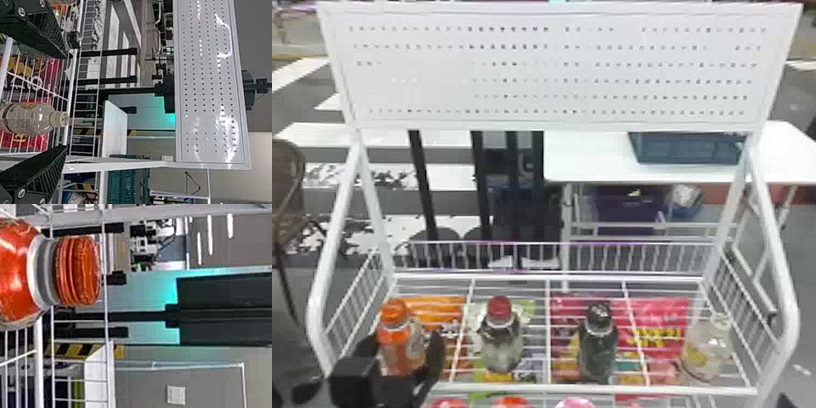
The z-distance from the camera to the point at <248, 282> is 1.25 metres.
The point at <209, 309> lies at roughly 1.25 metres from the camera.
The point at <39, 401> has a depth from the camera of 0.35 metres.
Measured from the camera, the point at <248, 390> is 1.94 metres away.
